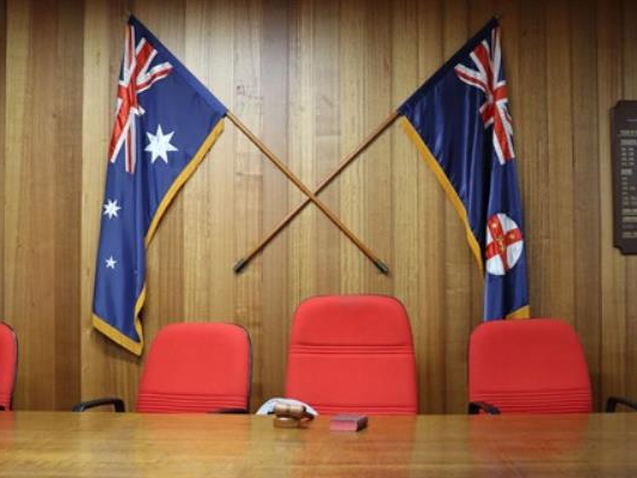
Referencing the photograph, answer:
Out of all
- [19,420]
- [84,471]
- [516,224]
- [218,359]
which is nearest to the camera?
[84,471]

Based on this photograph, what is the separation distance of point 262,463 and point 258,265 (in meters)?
1.84

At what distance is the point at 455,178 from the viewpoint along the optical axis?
133 inches

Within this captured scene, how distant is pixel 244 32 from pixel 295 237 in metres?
1.10

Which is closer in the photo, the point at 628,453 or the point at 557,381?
the point at 628,453

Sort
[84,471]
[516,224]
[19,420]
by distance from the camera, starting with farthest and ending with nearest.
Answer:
[516,224] → [19,420] → [84,471]

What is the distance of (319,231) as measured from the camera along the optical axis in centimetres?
340

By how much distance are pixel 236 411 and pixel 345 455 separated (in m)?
0.99

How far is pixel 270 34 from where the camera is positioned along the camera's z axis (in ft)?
11.2

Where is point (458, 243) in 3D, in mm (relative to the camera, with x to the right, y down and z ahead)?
(722, 22, 3408)

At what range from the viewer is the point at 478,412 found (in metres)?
2.80

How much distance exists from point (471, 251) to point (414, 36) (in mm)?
1156

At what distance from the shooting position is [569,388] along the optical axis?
2864 mm

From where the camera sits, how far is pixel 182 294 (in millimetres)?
3407

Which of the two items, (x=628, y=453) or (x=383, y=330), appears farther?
(x=383, y=330)

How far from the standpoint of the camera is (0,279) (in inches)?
136

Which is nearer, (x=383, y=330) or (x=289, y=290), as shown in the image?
(x=383, y=330)

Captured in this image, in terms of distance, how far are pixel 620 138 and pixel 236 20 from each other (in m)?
2.09

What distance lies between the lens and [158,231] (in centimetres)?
343

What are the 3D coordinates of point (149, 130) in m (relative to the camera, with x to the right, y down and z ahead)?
(-0.87, -0.56, 3.41)

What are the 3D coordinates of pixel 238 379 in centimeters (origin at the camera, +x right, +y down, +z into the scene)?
(-34, 59, 276)

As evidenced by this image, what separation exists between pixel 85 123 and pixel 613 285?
2.88m

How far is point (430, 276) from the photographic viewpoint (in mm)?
3395
